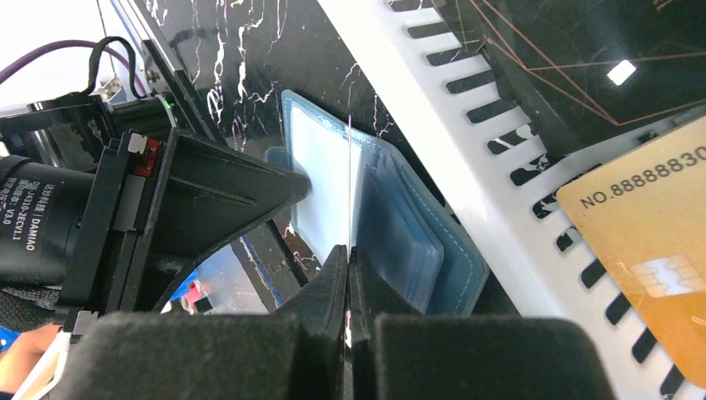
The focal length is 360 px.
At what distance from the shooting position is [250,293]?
0.451 meters

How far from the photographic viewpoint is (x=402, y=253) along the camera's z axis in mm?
137

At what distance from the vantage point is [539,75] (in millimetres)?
88

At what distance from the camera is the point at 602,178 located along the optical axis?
79 millimetres

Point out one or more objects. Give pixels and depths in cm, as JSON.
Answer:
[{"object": "white basket", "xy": [465, 141], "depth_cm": 8.8}, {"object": "credit card", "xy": [641, 225], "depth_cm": 7.7}, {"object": "holder", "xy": [400, 225], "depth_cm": 13.9}, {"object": "black card", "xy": [566, 59], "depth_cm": 8.2}]

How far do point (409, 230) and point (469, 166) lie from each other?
54 mm

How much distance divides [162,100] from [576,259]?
408 millimetres

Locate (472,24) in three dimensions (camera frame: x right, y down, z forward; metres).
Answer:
(0.032, -0.048, 0.097)

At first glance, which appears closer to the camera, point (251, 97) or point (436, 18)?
point (436, 18)

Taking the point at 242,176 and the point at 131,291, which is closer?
the point at 131,291

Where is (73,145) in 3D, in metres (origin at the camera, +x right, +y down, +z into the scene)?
(-0.248, -0.052, 0.316)

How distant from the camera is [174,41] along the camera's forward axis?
0.338 meters

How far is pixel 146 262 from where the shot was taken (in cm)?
15.7

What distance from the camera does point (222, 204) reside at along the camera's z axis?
0.189m

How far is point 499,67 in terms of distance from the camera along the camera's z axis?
0.096m

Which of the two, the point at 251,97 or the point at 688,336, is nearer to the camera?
the point at 688,336

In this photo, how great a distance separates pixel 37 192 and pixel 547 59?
7.82 inches

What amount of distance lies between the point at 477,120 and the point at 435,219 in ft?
0.146
